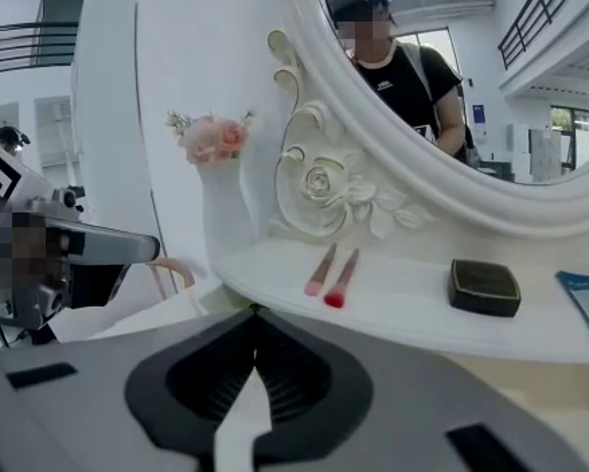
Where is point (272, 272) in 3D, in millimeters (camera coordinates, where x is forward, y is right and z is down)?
(253, -27, 46)

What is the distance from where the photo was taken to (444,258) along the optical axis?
0.22 metres

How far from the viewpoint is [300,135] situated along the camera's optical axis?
0.27 m

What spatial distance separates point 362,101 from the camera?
0.20 m

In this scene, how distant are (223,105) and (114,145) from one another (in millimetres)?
596

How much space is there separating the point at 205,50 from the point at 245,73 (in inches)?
6.66

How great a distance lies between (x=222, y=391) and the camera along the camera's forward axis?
3.20 inches

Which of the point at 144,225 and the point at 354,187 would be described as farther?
the point at 144,225

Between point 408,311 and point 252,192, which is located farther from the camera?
point 252,192

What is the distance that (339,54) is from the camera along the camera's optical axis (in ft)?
0.61

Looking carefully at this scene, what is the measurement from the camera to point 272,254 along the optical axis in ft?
0.99

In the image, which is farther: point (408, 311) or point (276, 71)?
point (276, 71)

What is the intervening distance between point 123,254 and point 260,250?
20.1cm

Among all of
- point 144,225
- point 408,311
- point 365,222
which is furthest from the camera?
point 144,225

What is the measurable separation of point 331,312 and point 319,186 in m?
0.15

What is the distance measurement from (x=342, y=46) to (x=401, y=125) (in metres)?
0.13

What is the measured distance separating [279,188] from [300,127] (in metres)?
0.10

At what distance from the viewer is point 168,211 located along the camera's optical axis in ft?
2.27

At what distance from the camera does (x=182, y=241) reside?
0.70 meters

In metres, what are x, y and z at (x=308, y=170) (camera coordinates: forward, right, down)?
(0.275, 0.021, -0.091)

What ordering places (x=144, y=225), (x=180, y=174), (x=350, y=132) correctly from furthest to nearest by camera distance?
(x=144, y=225)
(x=180, y=174)
(x=350, y=132)

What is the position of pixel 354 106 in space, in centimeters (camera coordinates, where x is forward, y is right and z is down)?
(20.2, 7.2, -14.3)

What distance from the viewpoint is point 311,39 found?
0.19m
